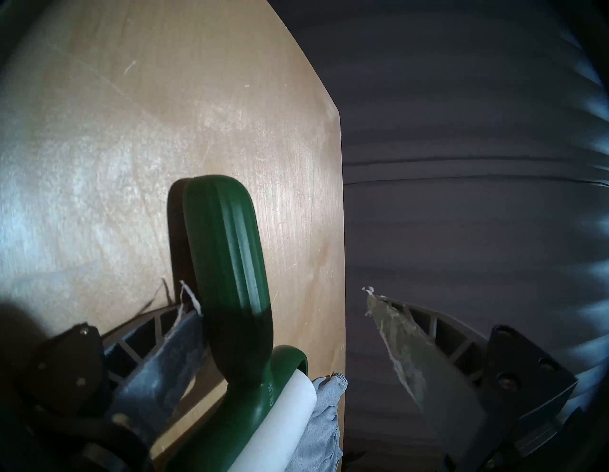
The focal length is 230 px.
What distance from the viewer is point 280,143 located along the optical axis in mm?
194

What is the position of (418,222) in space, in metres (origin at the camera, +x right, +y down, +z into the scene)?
(0.523, -0.054, 0.998)

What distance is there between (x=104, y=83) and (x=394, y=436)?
174.1 cm

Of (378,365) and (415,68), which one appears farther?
(378,365)

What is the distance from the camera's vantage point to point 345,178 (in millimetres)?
1060

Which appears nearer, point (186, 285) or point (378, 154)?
point (186, 285)

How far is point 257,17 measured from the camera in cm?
15.1

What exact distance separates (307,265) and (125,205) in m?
0.203

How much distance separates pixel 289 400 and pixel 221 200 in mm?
112

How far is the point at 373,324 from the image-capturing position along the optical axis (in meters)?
1.139

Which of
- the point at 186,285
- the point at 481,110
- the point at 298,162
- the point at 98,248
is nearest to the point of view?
the point at 98,248

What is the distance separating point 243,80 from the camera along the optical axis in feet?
0.462

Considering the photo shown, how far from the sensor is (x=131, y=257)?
3.06 inches

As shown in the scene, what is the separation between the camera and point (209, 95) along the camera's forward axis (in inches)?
4.43

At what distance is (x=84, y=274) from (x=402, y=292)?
3.867ft

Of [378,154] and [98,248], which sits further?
[378,154]

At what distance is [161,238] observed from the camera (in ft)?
0.296

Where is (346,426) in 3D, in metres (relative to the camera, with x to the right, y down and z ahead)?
(0.277, 1.155, 1.242)

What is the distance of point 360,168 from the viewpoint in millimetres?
1031

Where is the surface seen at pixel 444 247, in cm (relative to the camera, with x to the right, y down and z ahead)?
(63.9, 5.8, 97.5)

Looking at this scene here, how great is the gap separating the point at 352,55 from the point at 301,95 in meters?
1.003

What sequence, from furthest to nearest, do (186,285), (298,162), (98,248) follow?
(298,162), (186,285), (98,248)

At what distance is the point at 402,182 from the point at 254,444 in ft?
3.491
